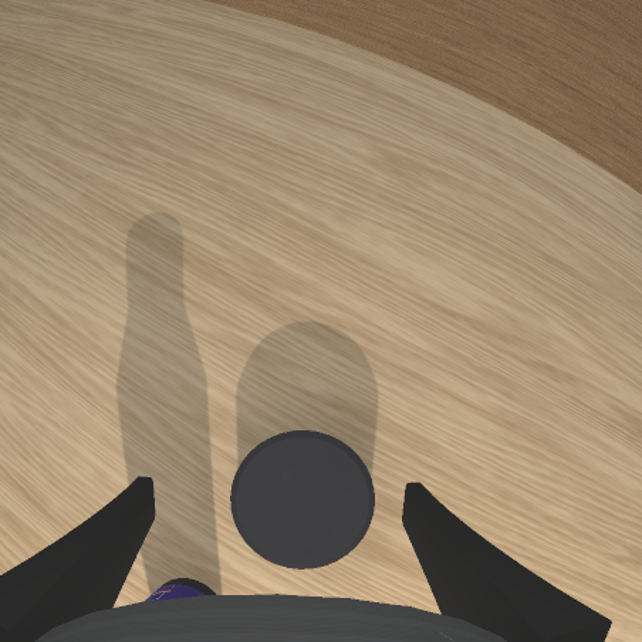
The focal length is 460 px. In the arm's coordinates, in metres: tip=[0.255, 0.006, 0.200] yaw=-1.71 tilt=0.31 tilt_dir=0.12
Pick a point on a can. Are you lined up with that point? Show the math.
Can: pixel (303, 499)
Going straight down, the gripper lands at: (297, 471)
Offset right in the picture ≈ 0.004 m
Offset up in the picture ≈ -0.017 m
Picture right, in the arm's axes = (cos(yaw), sin(yaw)) = (cos(-1.71), sin(-1.71)) = (-0.139, -0.990)
Picture up, in the arm's axes = (-sin(yaw), cos(yaw)) = (0.990, -0.139)
Move = offset right · picture right + offset up · picture up = 0.004 · (-0.139, -0.990) + (-0.017) · (0.990, -0.139) = (-0.017, -0.002) m
Target = tip + move = (0.255, 0.006) + (-0.017, -0.002) = (0.238, 0.004) m
Distance to move = √((-0.017)² + (-0.002)²) = 0.017 m
Lined up (within 0.02 m)? 0.017 < 0.02, so yes
